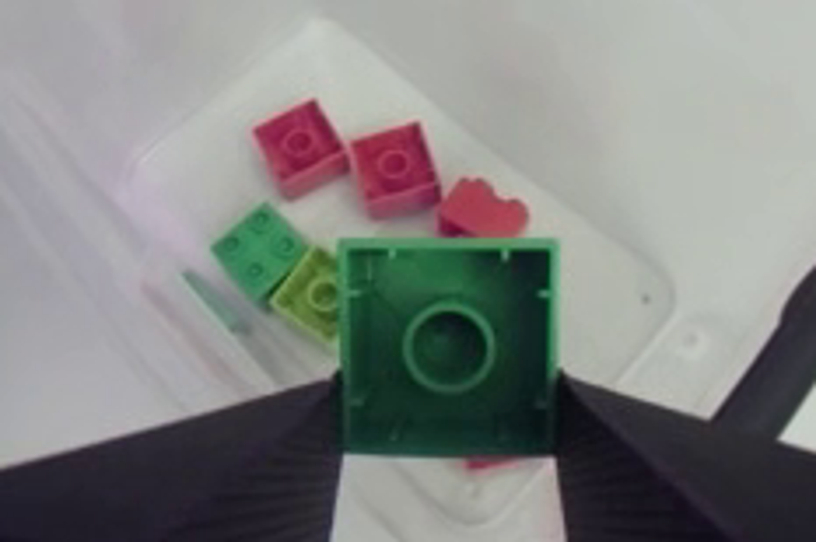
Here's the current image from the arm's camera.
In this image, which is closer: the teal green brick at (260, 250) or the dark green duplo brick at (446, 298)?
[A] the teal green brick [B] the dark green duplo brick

B

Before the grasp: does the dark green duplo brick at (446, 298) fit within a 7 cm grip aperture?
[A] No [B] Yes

B

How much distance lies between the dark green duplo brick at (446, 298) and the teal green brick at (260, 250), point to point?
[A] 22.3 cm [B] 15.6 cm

A

